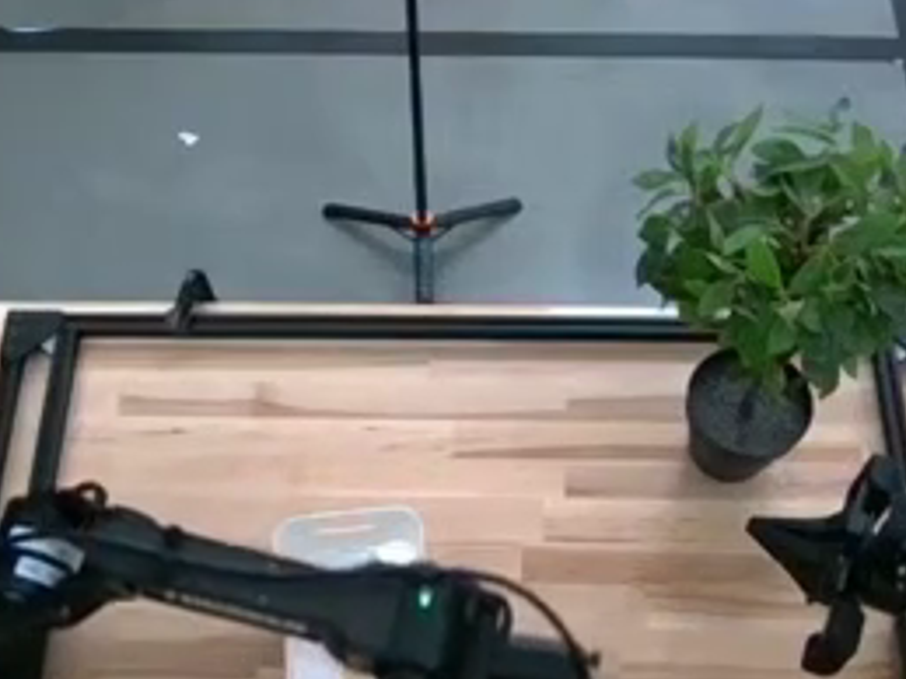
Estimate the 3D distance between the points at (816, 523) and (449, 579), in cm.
35.2
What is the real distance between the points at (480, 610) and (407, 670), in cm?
7.6
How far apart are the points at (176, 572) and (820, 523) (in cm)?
51.3
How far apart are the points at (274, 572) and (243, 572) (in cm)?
1.9
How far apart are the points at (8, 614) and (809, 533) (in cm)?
59.9
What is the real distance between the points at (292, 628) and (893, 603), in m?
0.480
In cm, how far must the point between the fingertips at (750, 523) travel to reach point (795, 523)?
3.5
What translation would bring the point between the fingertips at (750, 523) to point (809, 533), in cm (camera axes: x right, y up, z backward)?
4.5, -0.8, 1.2
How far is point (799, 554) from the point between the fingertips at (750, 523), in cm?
4.7
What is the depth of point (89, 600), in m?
0.684
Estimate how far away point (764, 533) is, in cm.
89.5
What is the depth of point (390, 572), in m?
0.684
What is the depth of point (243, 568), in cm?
67.4
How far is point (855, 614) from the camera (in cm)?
83.3
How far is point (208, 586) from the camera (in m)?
0.666
